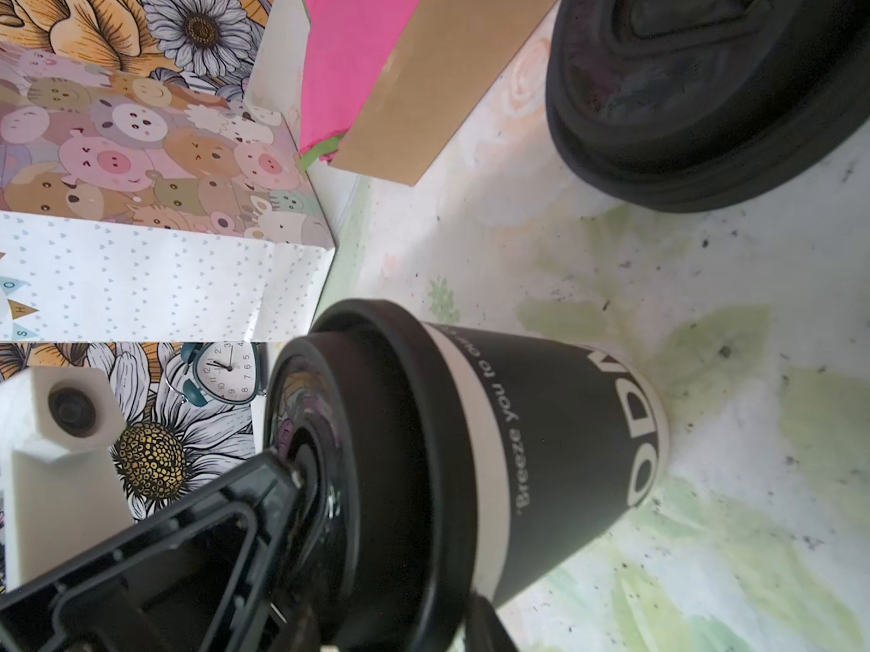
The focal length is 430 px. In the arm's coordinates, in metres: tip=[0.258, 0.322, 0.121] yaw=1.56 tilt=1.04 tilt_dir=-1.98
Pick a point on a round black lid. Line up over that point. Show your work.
Round black lid: at (389, 486)
Spot straight below the gripper: (395, 614)
Offset right in the picture ≈ 0.006 m
Offset up in the picture ≈ 0.030 m
Picture right, in the arm's axes = (cos(yaw), sin(yaw)) = (cos(1.56), sin(1.56)) = (0.011, 1.000)
Picture up, in the arm's axes = (-sin(yaw), cos(yaw)) = (-1.000, 0.011)
Move = offset right * picture right + offset up * picture up = 0.006 * (0.011, 1.000) + 0.030 * (-1.000, 0.011) = (-0.030, 0.006) m
Goal = tip + move = (0.258, 0.322) + (-0.030, 0.006) = (0.228, 0.328) m
Distance to move = sqrt((-0.030)^2 + 0.006^2) = 0.031 m
Lined up to begin with (within 0.02 m)? 0.031 >= 0.02, so no
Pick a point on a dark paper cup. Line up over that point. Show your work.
Dark paper cup: at (567, 447)
Spot straight below the gripper: (395, 614)
Offset right in the picture ≈ 0.011 m
Offset up in the picture ≈ 0.031 m
Picture right, in the arm's axes = (cos(yaw), sin(yaw)) = (cos(1.56), sin(1.56)) = (0.011, 1.000)
Picture up, in the arm's axes = (-sin(yaw), cos(yaw)) = (-1.000, 0.011)
Move = offset right * picture right + offset up * picture up = 0.011 * (0.011, 1.000) + 0.031 * (-1.000, 0.011) = (-0.031, 0.011) m
Goal = tip + move = (0.258, 0.322) + (-0.031, 0.011) = (0.227, 0.333) m
Distance to move = sqrt((-0.031)^2 + 0.011^2) = 0.033 m
Lined up to begin with (within 0.02 m)? 0.033 >= 0.02, so no
